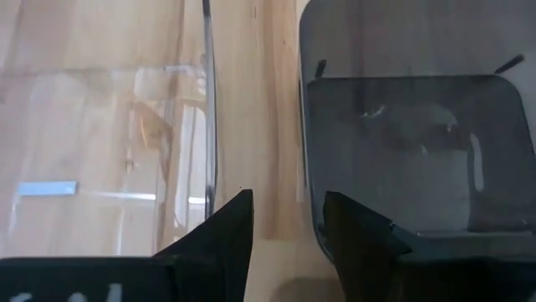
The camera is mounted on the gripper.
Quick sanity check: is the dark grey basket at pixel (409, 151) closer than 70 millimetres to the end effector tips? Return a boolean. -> false
